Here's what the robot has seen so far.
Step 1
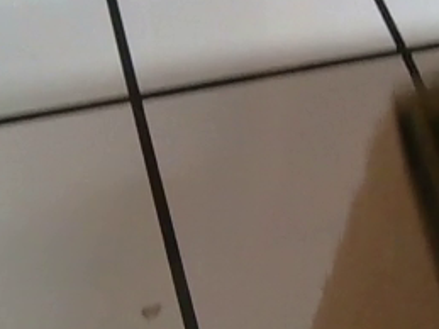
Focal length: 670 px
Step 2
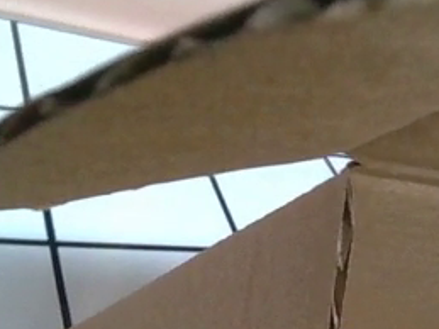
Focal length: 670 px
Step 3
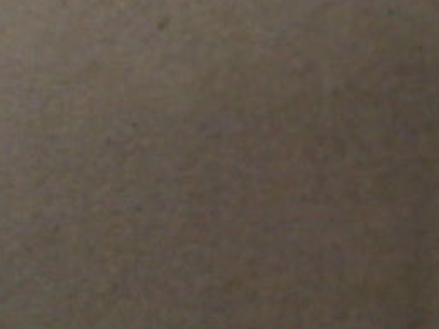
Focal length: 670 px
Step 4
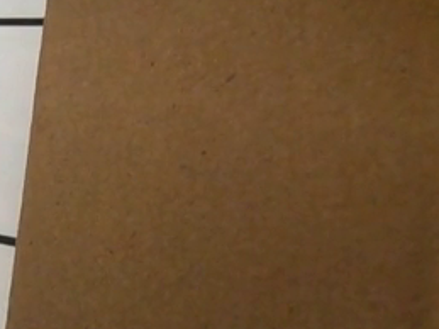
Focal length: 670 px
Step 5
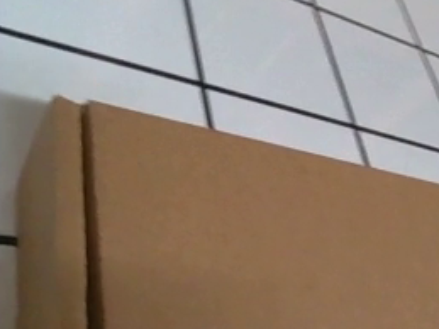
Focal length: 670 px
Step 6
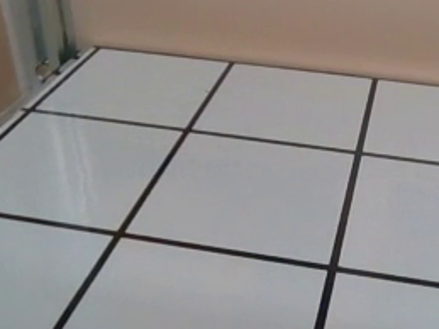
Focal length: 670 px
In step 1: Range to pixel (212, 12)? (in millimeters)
Somewhere near 255 mm.
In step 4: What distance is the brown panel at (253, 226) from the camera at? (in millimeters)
64 mm.
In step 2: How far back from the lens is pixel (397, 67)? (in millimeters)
Approximately 65 mm.
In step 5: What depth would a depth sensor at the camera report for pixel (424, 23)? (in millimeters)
Pixel (424, 23) sits about 519 mm away.
